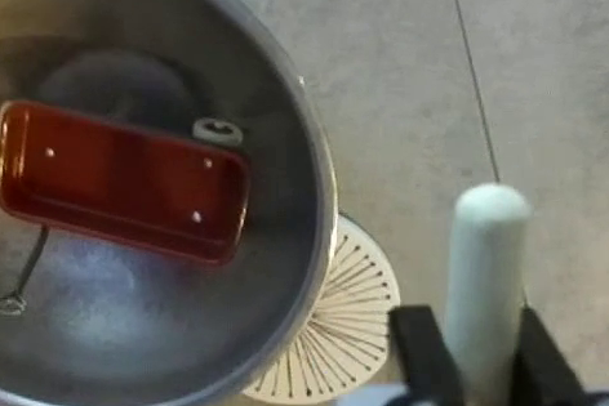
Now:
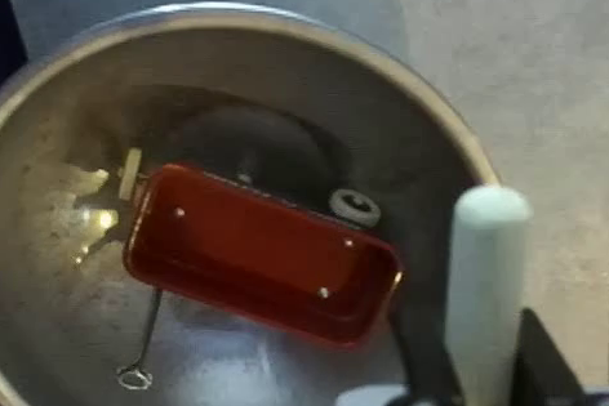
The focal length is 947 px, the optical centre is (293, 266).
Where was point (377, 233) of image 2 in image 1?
[237, 152]
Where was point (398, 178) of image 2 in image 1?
[257, 103]
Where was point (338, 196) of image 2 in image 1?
[200, 124]
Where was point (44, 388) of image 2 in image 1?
out of view
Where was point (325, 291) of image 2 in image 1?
[198, 216]
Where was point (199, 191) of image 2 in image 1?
[65, 128]
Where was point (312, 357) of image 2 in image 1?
[197, 282]
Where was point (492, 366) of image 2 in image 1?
on the gripper
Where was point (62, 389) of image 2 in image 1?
out of view
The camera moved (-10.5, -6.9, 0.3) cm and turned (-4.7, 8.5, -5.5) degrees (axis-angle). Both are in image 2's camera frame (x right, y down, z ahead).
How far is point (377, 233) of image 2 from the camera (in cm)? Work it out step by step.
In image 1: (237, 152)
Lens distortion: small
Corrected for the turn = (237, 152) rotated by (4.7, -8.5, 5.5) degrees = (108, 57)
Parallax in x = 108 - 377 = -269 px
Pixels from centre = 108 - 293 = -185 px
Depth = (focal length · move right - pixels from centre · move ahead) / parallax = (947 · (-10.5) - (-185) · 0.3) / (-269) = (-9943.5 - (-55.5)) / (-269) = -9888 / (-269) = 36.8 cm
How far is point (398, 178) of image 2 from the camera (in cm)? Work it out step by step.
In image 1: (257, 103)
Lens distortion: small
Corrected for the turn = (257, 103) rotated by (4.7, -8.5, 5.5) degrees = (133, 9)
Parallax in x = 133 - 398 = -265 px
Pixels from centre = 133 - 293 = -160 px
Depth = (focal length · move right - pixels from centre · move ahead) / parallax = (947 · (-10.5) - (-160) · 0.3) / (-265) = (-9943.5 - (-48)) / (-265) = -9895.5 / (-265) = 37.3 cm
